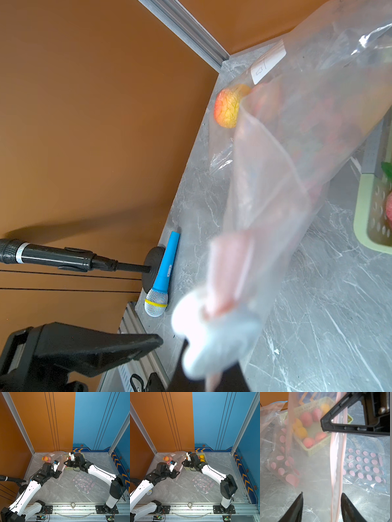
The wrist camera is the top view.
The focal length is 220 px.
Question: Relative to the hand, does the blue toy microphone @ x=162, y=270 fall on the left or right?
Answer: Confirmed: left.

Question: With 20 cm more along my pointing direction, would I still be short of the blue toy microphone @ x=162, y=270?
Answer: yes

